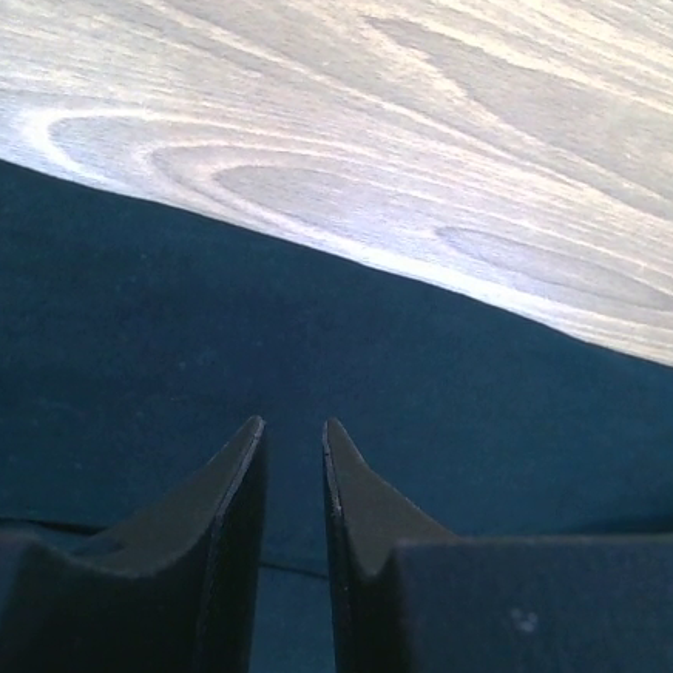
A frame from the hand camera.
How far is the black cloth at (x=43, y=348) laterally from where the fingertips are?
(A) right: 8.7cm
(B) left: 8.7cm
B
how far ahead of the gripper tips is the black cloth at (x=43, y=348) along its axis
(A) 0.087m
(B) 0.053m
B
